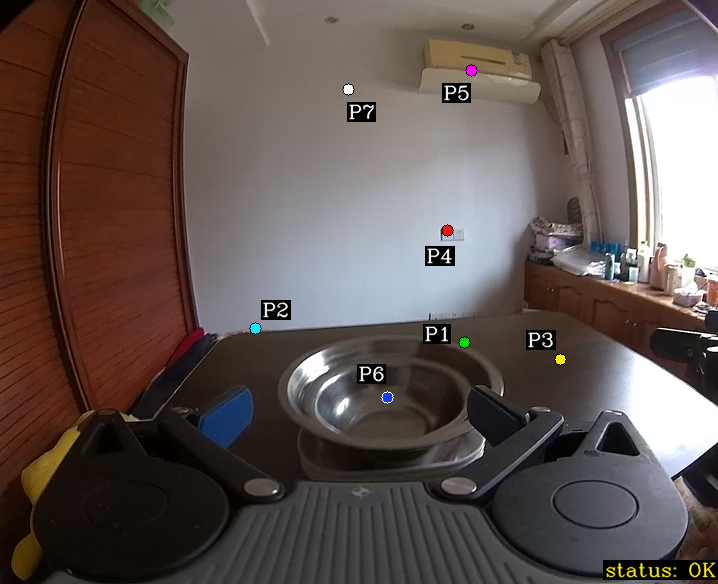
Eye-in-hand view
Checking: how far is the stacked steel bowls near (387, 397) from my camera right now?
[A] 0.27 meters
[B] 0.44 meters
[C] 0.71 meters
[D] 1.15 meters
[A]
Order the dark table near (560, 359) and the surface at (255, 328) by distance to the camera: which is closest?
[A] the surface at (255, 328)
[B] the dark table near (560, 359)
[B]
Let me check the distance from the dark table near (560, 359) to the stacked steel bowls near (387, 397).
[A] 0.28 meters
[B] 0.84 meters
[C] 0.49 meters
[A]
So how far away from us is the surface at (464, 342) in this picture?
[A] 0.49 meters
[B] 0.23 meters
[A]
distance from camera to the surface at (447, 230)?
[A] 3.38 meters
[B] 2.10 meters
[B]
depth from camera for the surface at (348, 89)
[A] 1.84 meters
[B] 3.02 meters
[A]
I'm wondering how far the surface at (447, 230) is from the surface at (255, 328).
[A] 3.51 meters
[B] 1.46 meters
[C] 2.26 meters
[B]
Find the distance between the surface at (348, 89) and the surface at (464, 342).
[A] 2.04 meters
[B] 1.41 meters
[A]
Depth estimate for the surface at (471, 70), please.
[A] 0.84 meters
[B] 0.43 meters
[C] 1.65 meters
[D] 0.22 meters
[C]
